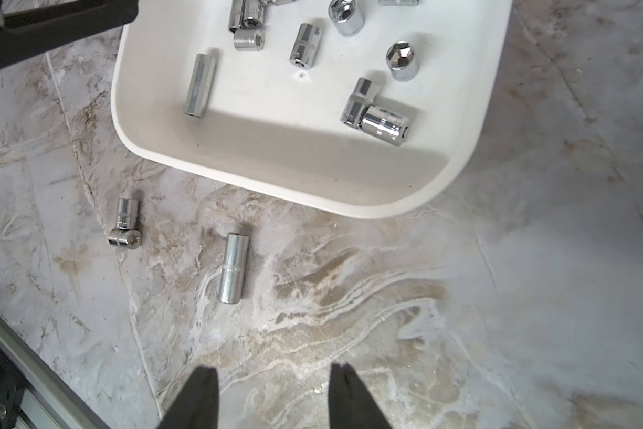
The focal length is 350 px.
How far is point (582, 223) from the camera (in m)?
0.18
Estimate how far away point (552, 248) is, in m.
0.19
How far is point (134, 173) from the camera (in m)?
0.34
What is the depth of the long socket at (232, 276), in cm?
24.6
